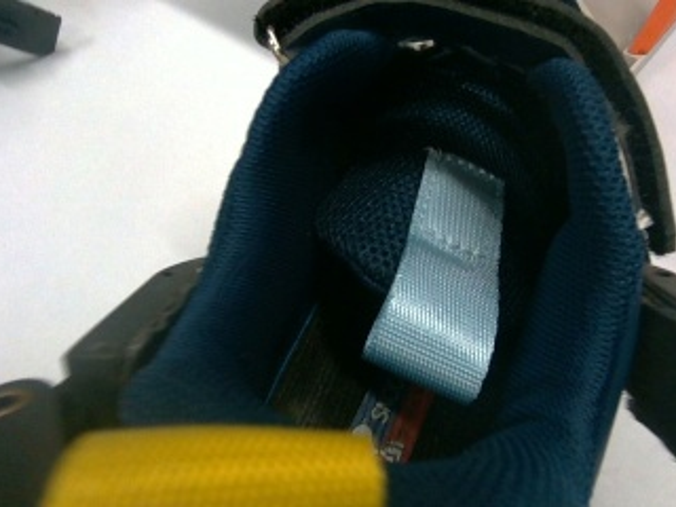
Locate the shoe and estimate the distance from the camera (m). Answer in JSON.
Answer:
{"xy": [269, 263], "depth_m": 0.075}

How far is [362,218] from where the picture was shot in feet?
0.265

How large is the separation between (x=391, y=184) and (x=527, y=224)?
2.6 centimetres

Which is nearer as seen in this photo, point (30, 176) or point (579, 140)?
point (579, 140)

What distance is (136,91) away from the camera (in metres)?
0.233

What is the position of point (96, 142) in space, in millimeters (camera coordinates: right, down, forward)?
(-111, -51, 218)

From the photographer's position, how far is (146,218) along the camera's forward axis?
0.621ft

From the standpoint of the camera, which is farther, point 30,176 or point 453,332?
point 30,176

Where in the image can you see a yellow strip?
(214,465)

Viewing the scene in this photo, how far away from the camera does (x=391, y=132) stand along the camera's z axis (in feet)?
0.283

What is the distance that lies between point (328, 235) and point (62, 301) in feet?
0.451

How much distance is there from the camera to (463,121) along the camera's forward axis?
0.083 m

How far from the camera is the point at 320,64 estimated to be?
0.239ft

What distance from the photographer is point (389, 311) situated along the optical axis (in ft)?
0.241

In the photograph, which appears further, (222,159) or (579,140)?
(222,159)

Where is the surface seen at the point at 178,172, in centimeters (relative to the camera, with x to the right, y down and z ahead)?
(-6.8, -3.5, 20.0)

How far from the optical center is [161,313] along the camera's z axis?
7.3 centimetres

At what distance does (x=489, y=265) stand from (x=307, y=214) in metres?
0.033
